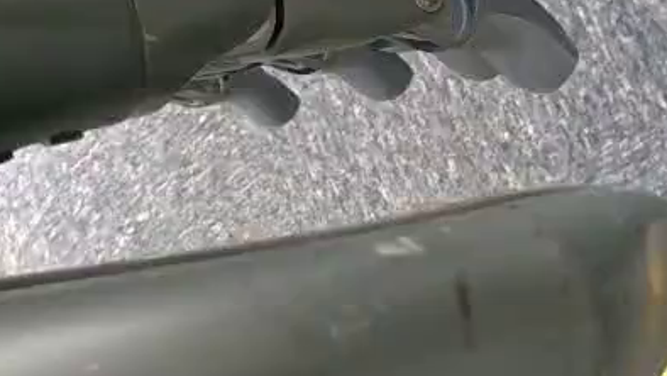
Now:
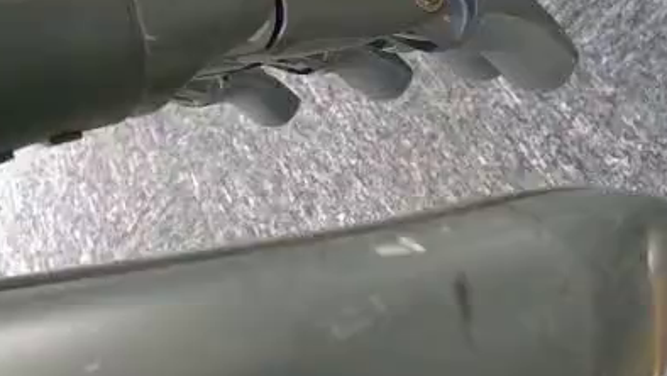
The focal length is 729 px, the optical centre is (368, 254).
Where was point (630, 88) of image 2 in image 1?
out of view
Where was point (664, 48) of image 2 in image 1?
out of view
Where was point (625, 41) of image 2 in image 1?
out of view
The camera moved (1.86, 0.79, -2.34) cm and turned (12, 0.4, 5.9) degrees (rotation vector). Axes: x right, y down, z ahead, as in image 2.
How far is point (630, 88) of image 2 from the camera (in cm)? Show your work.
Match in image 1: out of view, so can't triangulate
Depth by eye ≈ 63.7 cm
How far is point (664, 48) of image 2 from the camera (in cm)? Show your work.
Match in image 1: out of view, so can't triangulate
Depth by eye ≈ 62.4 cm
